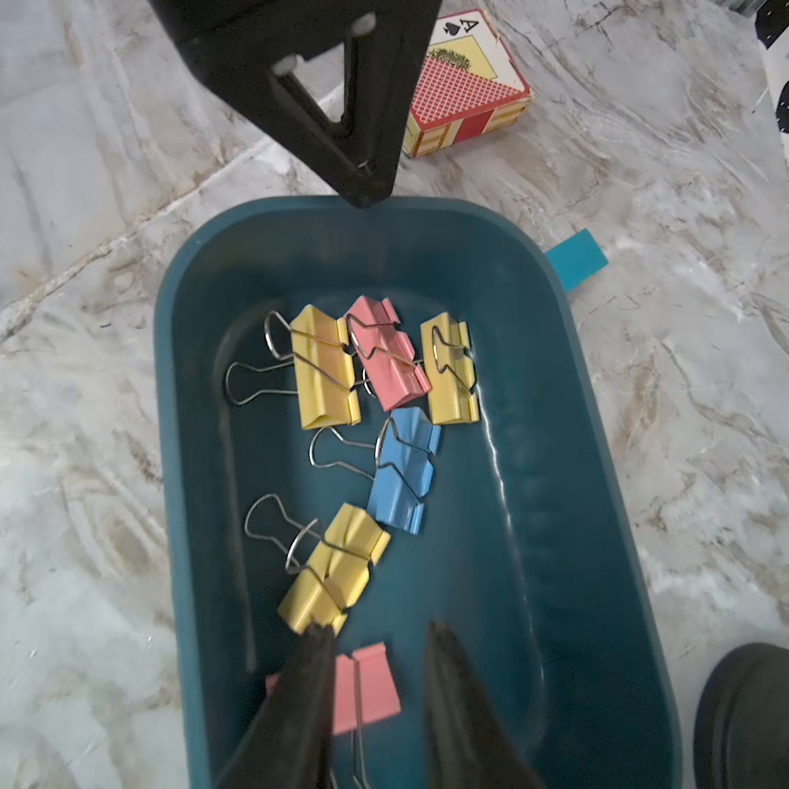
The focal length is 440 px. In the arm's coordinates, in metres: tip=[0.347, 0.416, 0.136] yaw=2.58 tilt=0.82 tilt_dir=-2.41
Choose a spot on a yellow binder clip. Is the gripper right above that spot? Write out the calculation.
Yellow binder clip: at (321, 363)
Where the gripper would land: (318, 598)
Gap right in the picture: about -0.005 m
Gap up in the picture: about 0.091 m
Picture right, in the arm's axes = (cos(yaw), sin(yaw)) = (cos(2.58), sin(2.58)) = (-0.846, 0.533)
Picture up, in the arm's axes = (-sin(yaw), cos(yaw)) = (-0.533, -0.846)
Move = gap right * picture right + gap up * picture up = -0.005 * (-0.846, 0.533) + 0.091 * (-0.533, -0.846) = (-0.044, -0.080) m
New position = tip + move = (0.347, 0.416) + (-0.044, -0.080) = (0.303, 0.336) m
Distance to move = sqrt((-0.044)^2 + (-0.080)^2) = 0.091 m
Lined up (within 0.02 m)? 0.091 >= 0.02, so no
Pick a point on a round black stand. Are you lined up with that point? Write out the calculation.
Round black stand: at (781, 735)
Where the gripper would land: (318, 598)
Gap right in the picture: about 0.246 m
Gap up in the picture: about -0.066 m
Picture right, in the arm's axes = (cos(yaw), sin(yaw)) = (cos(2.58), sin(2.58)) = (-0.846, 0.533)
Picture up, in the arm's axes = (-sin(yaw), cos(yaw)) = (-0.533, -0.846)
Move = gap right * picture right + gap up * picture up = 0.246 * (-0.846, 0.533) + (-0.066) * (-0.533, -0.846) = (-0.173, 0.187) m
New position = tip + move = (0.347, 0.416) + (-0.173, 0.187) = (0.174, 0.603) m
Distance to move = sqrt((-0.173)^2 + 0.187^2) = 0.255 m
Lined up (within 0.02 m)? 0.255 >= 0.02, so no
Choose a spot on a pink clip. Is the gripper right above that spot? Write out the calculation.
Pink clip: at (386, 354)
Where the gripper would land: (318, 598)
Gap right in the picture: about 0.026 m
Gap up in the picture: about 0.099 m
Picture right, in the arm's axes = (cos(yaw), sin(yaw)) = (cos(2.58), sin(2.58)) = (-0.846, 0.533)
Picture up, in the arm's axes = (-sin(yaw), cos(yaw)) = (-0.533, -0.846)
Move = gap right * picture right + gap up * picture up = 0.026 * (-0.846, 0.533) + 0.099 * (-0.533, -0.846) = (-0.075, -0.070) m
New position = tip + move = (0.347, 0.416) + (-0.075, -0.070) = (0.272, 0.346) m
Distance to move = sqrt((-0.075)^2 + (-0.070)^2) = 0.103 m
Lined up (within 0.02 m)? 0.103 >= 0.02, so no
